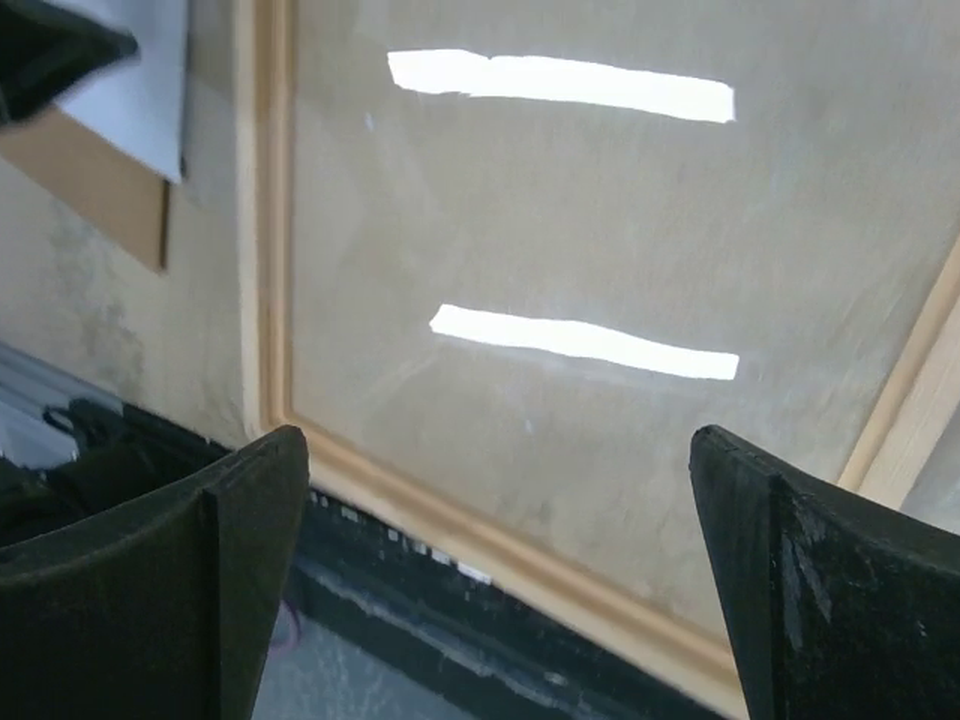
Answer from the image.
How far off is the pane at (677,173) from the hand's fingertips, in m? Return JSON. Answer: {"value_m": 0.147}
